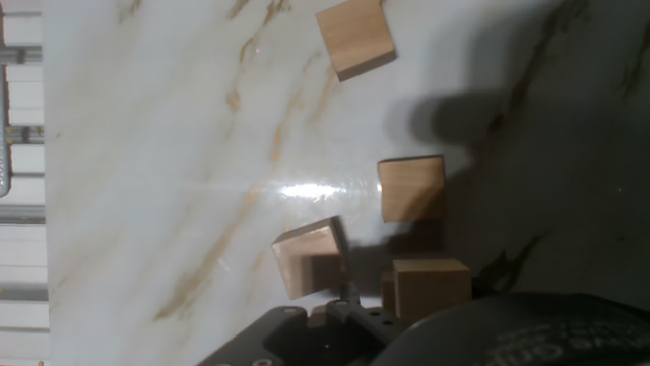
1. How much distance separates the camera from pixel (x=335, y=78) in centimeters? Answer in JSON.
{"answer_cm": 24.8}
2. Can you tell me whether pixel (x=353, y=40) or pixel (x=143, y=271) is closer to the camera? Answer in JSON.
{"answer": "pixel (x=353, y=40)"}
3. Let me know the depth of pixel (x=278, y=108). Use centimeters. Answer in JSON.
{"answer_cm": 25.1}
